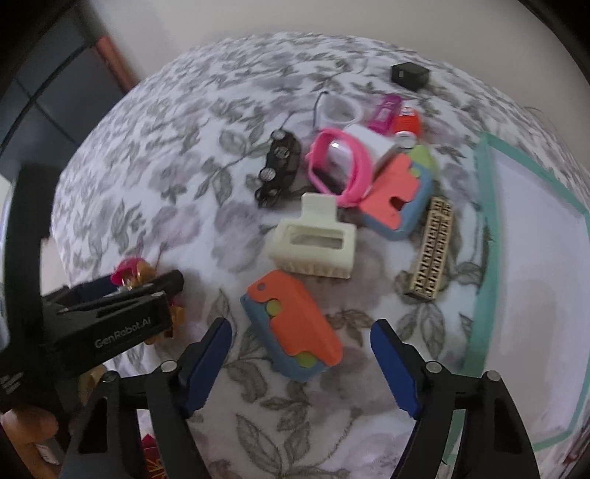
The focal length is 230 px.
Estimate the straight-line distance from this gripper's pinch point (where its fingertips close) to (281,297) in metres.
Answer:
0.021

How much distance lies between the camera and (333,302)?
0.511ft

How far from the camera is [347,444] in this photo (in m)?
0.120

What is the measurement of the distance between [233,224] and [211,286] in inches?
2.19

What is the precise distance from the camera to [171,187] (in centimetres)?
21.4

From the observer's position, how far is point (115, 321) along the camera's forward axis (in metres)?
0.086

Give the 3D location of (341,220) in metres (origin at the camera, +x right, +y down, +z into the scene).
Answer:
(0.033, -0.031, 0.174)

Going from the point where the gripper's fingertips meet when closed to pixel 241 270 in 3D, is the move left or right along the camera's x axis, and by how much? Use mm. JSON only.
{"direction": "left", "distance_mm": 46}

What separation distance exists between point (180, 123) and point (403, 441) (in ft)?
1.453

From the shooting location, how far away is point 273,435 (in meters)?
0.129

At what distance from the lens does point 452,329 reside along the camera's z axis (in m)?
0.136

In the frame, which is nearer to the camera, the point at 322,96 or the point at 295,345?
the point at 295,345

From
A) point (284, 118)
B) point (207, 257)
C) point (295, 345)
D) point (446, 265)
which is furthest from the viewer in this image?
point (284, 118)

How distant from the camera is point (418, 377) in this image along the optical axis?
0.065 metres

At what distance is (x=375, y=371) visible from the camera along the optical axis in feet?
0.448

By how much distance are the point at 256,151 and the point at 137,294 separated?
17.3cm

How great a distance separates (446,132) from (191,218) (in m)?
0.294

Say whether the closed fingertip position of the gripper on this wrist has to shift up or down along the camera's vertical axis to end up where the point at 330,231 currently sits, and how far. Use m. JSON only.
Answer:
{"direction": "up", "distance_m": 0.055}

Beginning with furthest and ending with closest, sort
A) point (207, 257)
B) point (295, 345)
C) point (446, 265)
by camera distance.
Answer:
point (207, 257)
point (446, 265)
point (295, 345)

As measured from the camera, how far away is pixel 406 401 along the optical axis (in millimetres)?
63

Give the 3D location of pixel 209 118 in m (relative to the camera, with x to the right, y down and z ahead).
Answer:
(-0.120, -0.190, 0.246)

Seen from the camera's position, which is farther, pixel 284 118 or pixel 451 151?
pixel 284 118

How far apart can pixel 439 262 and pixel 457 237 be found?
42 mm

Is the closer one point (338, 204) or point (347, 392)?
point (347, 392)

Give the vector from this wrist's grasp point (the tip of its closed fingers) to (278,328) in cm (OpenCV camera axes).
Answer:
(-1.3, 0.6, 0.6)

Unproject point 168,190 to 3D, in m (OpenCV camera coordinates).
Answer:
(-0.144, -0.076, 0.213)

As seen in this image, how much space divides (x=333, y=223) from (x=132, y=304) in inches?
5.35
